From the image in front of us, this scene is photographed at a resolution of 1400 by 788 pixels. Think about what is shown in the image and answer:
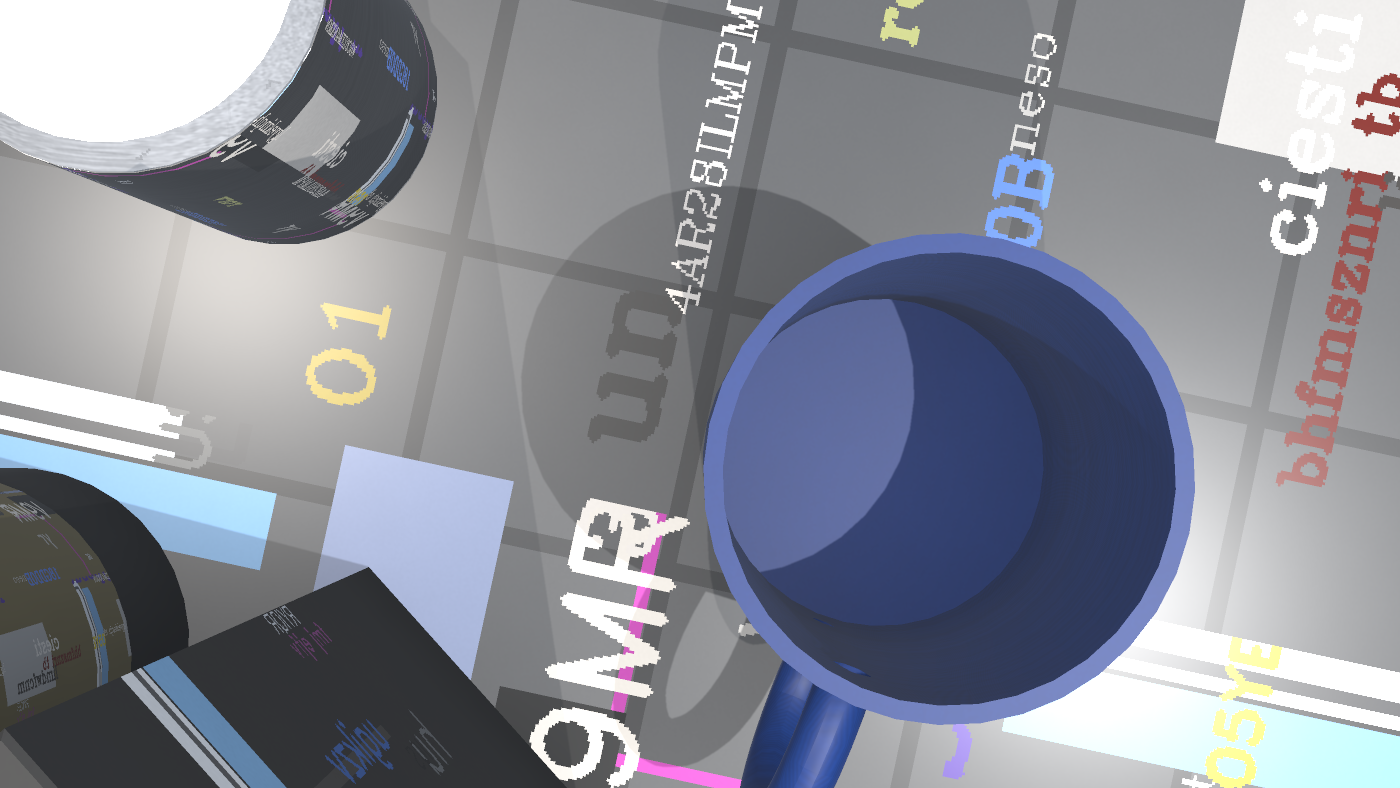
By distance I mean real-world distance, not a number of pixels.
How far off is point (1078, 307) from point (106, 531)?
202 millimetres

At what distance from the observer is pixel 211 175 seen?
29.3 cm

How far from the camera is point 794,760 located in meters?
0.30

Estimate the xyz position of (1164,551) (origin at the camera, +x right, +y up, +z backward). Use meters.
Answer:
(0.072, -0.024, -0.281)

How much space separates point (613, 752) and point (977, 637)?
9.2cm

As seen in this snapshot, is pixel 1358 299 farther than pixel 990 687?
Yes

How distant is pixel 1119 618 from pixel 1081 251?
13.0 centimetres

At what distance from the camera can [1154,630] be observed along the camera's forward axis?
393 mm

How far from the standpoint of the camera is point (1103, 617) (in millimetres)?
293

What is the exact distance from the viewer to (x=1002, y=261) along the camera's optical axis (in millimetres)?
284

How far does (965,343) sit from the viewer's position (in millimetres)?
390

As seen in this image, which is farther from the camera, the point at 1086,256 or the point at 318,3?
the point at 1086,256

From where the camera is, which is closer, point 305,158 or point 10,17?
point 10,17

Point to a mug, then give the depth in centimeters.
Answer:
(941, 492), 39.0 centimeters

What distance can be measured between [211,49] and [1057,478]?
7.54 inches

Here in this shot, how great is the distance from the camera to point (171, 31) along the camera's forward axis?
27.3 centimetres

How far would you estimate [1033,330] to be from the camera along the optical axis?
340 millimetres

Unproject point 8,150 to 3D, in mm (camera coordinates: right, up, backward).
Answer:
(-151, 53, -395)
